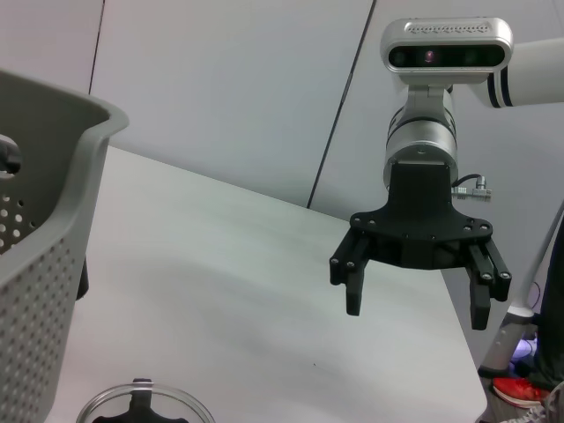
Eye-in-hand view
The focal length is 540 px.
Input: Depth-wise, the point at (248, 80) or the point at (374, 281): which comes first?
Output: point at (374, 281)
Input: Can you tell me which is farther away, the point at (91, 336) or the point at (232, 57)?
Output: point at (232, 57)
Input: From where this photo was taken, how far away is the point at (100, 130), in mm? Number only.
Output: 249
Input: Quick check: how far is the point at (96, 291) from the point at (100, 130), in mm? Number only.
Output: 259
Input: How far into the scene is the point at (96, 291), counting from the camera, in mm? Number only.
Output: 473
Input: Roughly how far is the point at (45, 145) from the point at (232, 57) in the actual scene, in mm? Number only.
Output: 554
